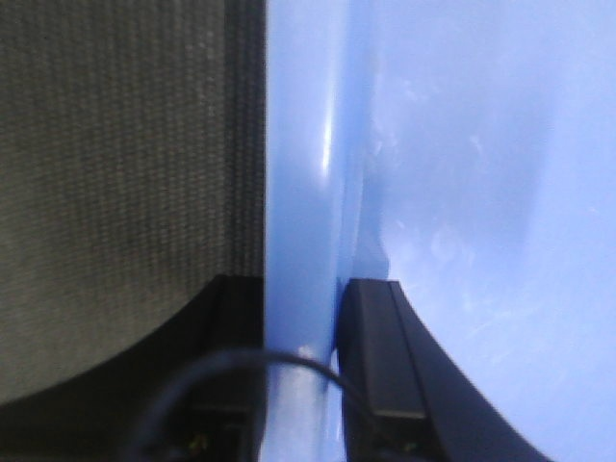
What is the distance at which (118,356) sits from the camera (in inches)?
2.94

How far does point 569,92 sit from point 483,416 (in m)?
0.084

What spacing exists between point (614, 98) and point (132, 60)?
0.375ft

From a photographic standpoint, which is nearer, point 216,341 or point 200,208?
point 216,341

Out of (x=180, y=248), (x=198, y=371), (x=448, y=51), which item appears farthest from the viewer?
(x=180, y=248)

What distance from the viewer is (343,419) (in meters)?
0.092

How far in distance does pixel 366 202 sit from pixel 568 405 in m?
0.093

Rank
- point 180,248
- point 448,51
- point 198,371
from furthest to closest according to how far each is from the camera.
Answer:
point 180,248
point 448,51
point 198,371

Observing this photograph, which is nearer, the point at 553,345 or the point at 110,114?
the point at 110,114

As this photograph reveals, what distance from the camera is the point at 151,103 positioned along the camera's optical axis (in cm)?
12.0

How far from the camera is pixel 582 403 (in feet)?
0.478

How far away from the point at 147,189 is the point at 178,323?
5.2 centimetres

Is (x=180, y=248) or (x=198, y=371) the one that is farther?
(x=180, y=248)

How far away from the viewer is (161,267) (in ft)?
0.438

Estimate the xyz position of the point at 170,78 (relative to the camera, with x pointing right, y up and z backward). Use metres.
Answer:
(-0.031, 0.033, -0.118)

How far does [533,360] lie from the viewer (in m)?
0.142

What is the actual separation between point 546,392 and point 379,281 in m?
0.077

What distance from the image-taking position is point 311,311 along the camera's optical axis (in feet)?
0.306

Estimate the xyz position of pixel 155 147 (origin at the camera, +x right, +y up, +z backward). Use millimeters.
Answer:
(-37, 16, -123)

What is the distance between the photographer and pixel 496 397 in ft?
0.469

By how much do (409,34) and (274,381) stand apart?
8.0cm

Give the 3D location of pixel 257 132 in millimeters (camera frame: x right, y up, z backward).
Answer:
(-10, 20, -123)

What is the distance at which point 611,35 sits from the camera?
0.106 meters
